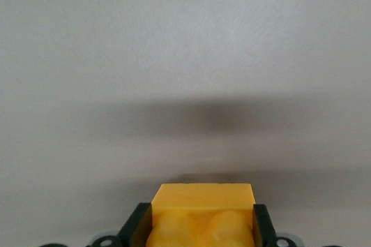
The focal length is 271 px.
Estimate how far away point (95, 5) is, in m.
0.193
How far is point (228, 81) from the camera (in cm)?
20.4
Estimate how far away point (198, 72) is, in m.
0.203
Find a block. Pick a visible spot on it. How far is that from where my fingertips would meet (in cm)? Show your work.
Where the fingertips would meet: pixel (202, 216), depth ~ 16.4 cm
Block: pixel (202, 204), depth ~ 15.1 cm
Ahead = object depth - fingertip depth = 15.1 - 16.4 = -1.3 cm
Right of the fingertips ~ 0.1 cm
Down from the fingertips ~ -1.2 cm
Total distance = sqrt(ahead**2 + right**2 + down**2) = sqrt((-1.3)**2 + 0.1**2 + (-1.2)**2) = 1.8 cm
